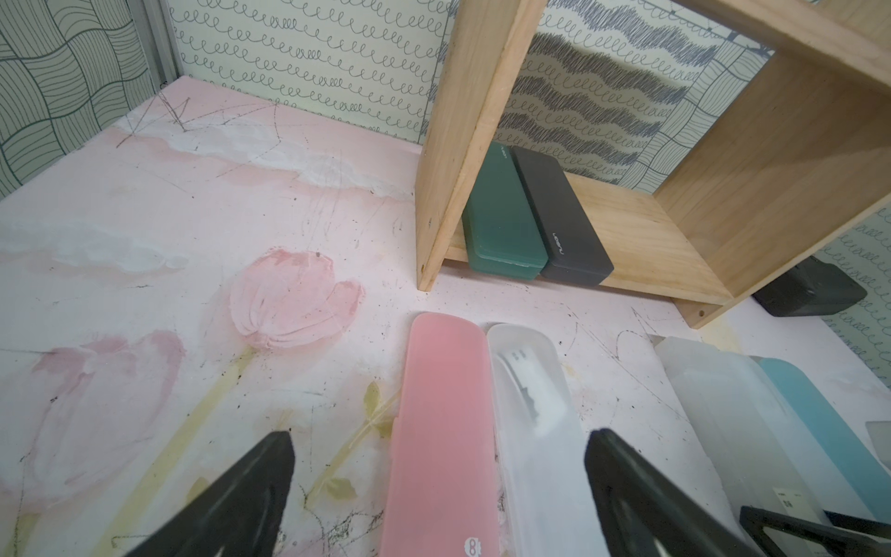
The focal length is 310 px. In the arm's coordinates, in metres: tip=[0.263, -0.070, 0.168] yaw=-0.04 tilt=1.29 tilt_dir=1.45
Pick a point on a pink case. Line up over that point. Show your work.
Pink case: pixel (441, 515)
Going straight down, the gripper lands at: (379, 531)
Gap right in the picture ≈ 0.039 m
Gap up in the picture ≈ 0.010 m
Picture right, in the arm's axes = (cos(yaw), sin(yaw)) = (cos(-0.04), sin(-0.04)) = (0.999, -0.040)
Picture up, in the arm's axes = (-sin(yaw), cos(yaw)) = (0.040, 0.999)
Move = gap right * picture right + gap up * picture up = 0.039 * (0.999, -0.040) + 0.010 * (0.040, 0.999) = (0.039, 0.008) m
New position = tip + move = (0.263, -0.070) + (0.039, 0.008) = (0.302, -0.062) m
Distance to move = sqrt(0.039^2 + 0.008^2) = 0.040 m
Already lined up (within 0.02 m)? 0.040 >= 0.02, so no
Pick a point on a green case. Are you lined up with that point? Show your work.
Green case: pixel (506, 246)
Going straight down, the gripper lands at: (379, 531)
Gap right in the picture ≈ 0.077 m
Gap up in the picture ≈ 0.179 m
Picture right, in the arm's axes = (cos(yaw), sin(yaw)) = (cos(-0.04), sin(-0.04)) = (0.999, -0.040)
Picture up, in the arm's axes = (-sin(yaw), cos(yaw)) = (0.040, 0.999)
Move = gap right * picture right + gap up * picture up = 0.077 * (0.999, -0.040) + 0.179 * (0.040, 0.999) = (0.084, 0.176) m
New position = tip + move = (0.263, -0.070) + (0.084, 0.176) = (0.347, 0.106) m
Distance to move = sqrt(0.084^2 + 0.176^2) = 0.195 m
Lined up (within 0.02 m)? 0.195 >= 0.02, so no
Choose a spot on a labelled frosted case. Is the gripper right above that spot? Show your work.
Labelled frosted case: pixel (549, 501)
Going straight down, the gripper lands at: (379, 531)
Gap right in the picture ≈ 0.130 m
Gap up in the picture ≈ 0.024 m
Picture right, in the arm's axes = (cos(yaw), sin(yaw)) = (cos(-0.04), sin(-0.04)) = (0.999, -0.040)
Picture up, in the arm's axes = (-sin(yaw), cos(yaw)) = (0.040, 0.999)
Move = gap right * picture right + gap up * picture up = 0.130 * (0.999, -0.040) + 0.024 * (0.040, 0.999) = (0.131, 0.019) m
New position = tip + move = (0.263, -0.070) + (0.131, 0.019) = (0.394, -0.051) m
Distance to move = sqrt(0.131^2 + 0.019^2) = 0.132 m
Lined up (within 0.02 m)? 0.132 >= 0.02, so no
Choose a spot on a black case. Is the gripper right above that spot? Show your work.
Black case: pixel (580, 263)
Going straight down, the gripper lands at: (379, 531)
Gap right in the picture ≈ 0.153 m
Gap up in the picture ≈ 0.180 m
Picture right, in the arm's axes = (cos(yaw), sin(yaw)) = (cos(-0.04), sin(-0.04)) = (0.999, -0.040)
Picture up, in the arm's axes = (-sin(yaw), cos(yaw)) = (0.040, 0.999)
Move = gap right * picture right + gap up * picture up = 0.153 * (0.999, -0.040) + 0.180 * (0.040, 0.999) = (0.160, 0.174) m
New position = tip + move = (0.263, -0.070) + (0.160, 0.174) = (0.423, 0.104) m
Distance to move = sqrt(0.160^2 + 0.174^2) = 0.236 m
Lined up (within 0.02 m)? 0.236 >= 0.02, so no
